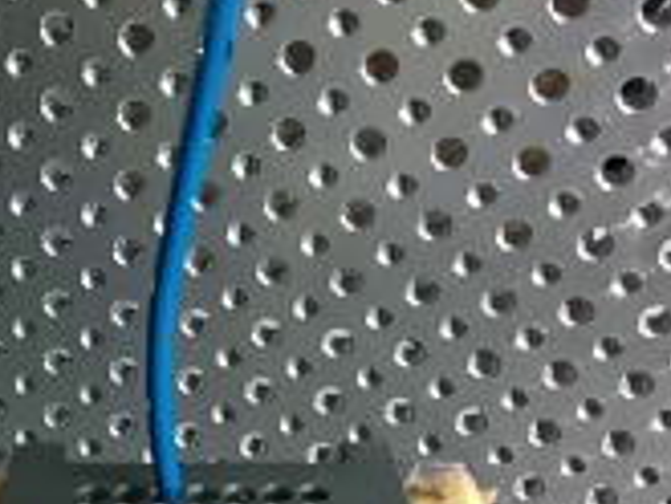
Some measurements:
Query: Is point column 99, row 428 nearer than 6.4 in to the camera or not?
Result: nope
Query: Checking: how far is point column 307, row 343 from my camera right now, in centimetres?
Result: 34.2 cm
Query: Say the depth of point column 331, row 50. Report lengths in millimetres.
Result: 302 mm
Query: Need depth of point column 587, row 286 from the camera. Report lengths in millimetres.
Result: 328 mm
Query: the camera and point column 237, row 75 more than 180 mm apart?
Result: yep
